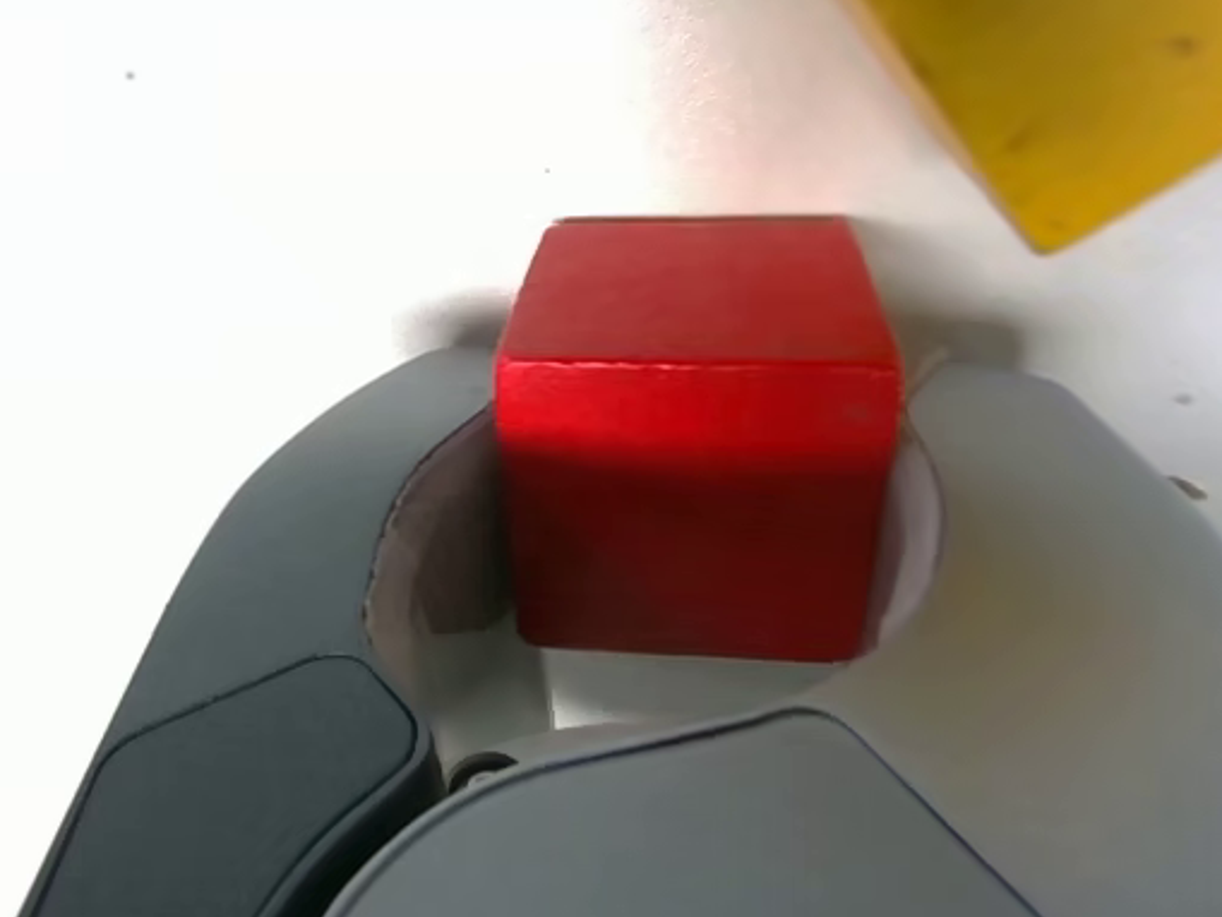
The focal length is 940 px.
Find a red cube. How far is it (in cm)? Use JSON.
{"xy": [699, 375], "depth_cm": 9.1}
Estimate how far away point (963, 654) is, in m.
0.066
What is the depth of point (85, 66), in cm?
12.7
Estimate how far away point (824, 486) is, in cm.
9.5
